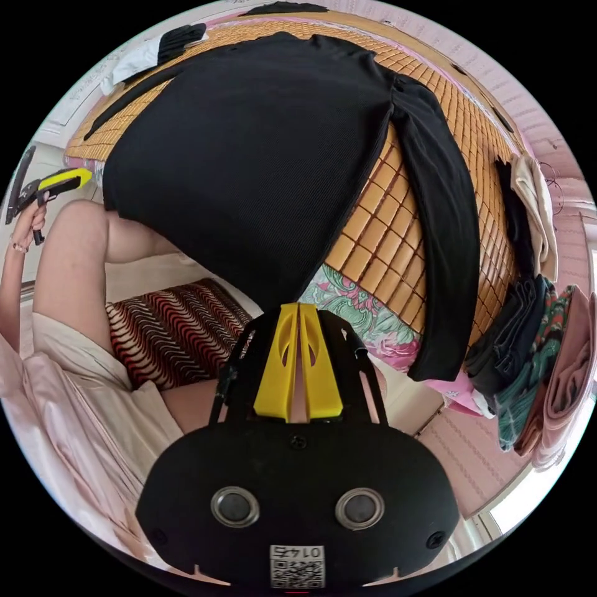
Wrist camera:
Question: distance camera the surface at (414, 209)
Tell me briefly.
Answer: Somewhere near 0.234 metres.

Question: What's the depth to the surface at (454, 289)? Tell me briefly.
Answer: Looks like 0.249 metres.

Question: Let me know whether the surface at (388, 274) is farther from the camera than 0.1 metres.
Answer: yes

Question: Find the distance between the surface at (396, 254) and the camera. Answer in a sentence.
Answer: It's 0.250 metres away.

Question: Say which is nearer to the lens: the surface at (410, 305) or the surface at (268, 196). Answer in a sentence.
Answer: It looks like the surface at (268, 196) is nearer.

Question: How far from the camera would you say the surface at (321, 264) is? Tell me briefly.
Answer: Depth: 0.255 metres.

